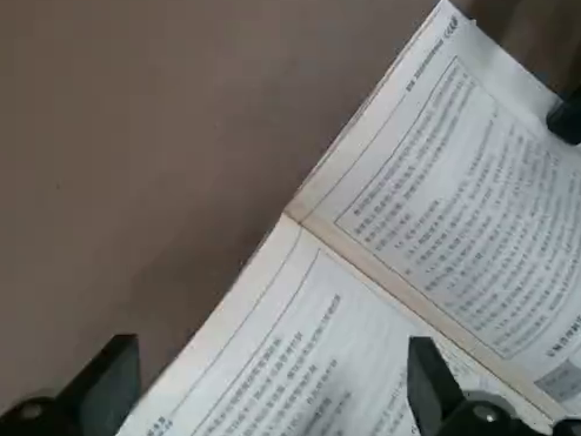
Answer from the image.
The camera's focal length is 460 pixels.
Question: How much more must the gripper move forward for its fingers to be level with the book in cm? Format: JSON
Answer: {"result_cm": 7.4}

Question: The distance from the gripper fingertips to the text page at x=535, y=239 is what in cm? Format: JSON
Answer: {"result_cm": 15.2}

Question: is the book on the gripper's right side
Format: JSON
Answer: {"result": true}

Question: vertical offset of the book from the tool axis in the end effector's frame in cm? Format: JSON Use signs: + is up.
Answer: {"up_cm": 2.8}

